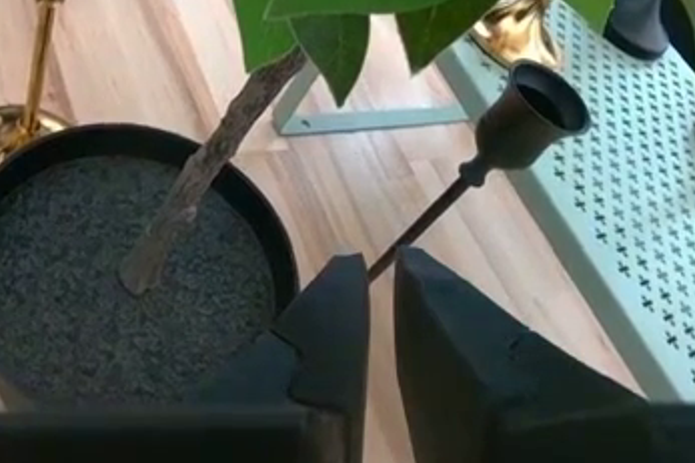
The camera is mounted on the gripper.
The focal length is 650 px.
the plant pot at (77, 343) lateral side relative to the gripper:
left
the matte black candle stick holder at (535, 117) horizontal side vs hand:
right
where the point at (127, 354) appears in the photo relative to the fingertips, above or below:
below
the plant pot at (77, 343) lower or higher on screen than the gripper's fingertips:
lower
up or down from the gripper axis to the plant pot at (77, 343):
down
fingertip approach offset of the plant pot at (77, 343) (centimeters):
8.7
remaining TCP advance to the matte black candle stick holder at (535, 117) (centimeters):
10.5
